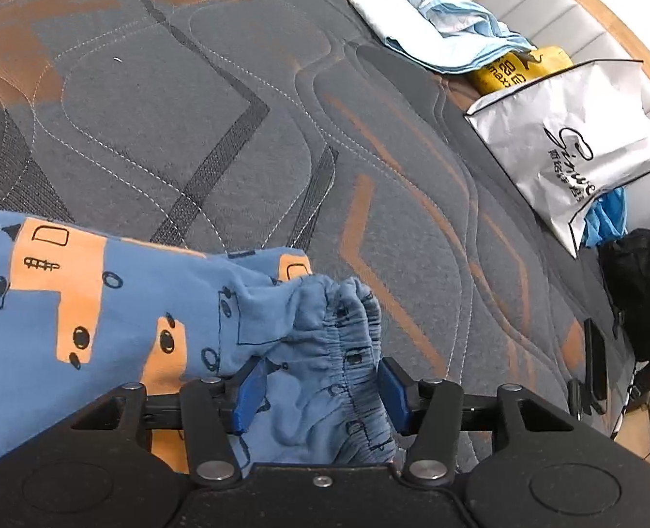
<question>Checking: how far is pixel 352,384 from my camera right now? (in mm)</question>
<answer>Roughly 160 mm from the viewpoint.</answer>
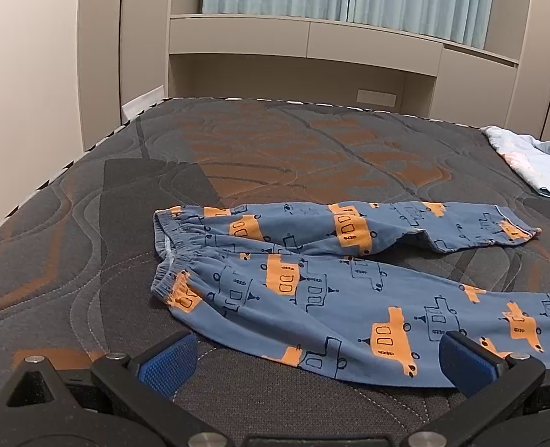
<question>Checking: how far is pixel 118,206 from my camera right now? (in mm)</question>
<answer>Roughly 605 mm from the viewpoint.</answer>
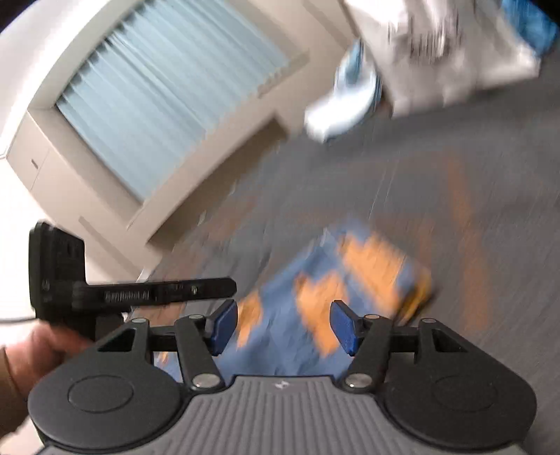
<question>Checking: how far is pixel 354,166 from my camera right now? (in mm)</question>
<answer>Roughly 410 mm from the viewpoint.</answer>
